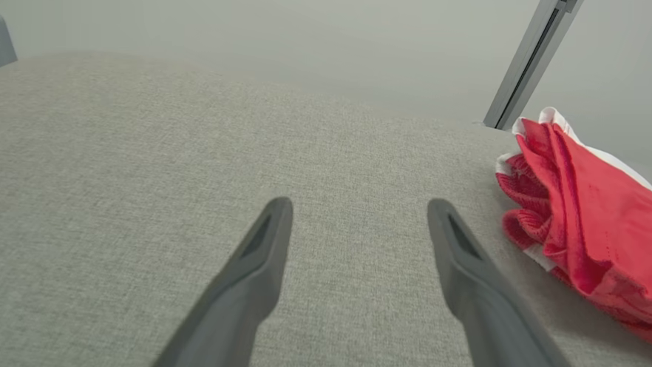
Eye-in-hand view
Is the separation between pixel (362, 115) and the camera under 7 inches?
nope
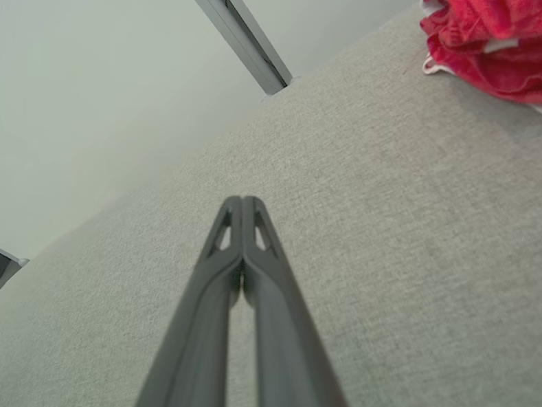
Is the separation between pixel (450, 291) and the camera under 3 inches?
nope
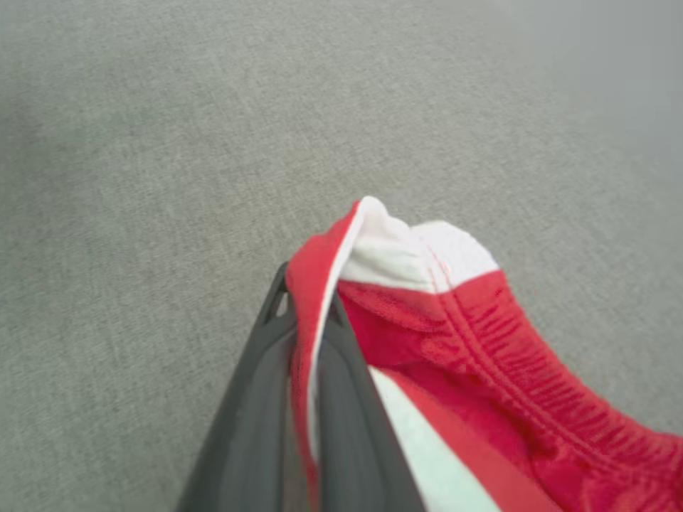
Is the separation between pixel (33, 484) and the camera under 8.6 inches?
yep
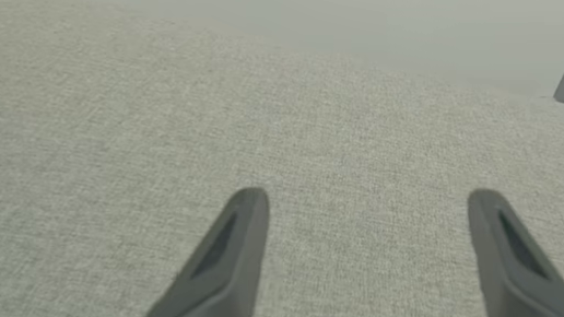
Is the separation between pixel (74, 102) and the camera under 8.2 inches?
nope
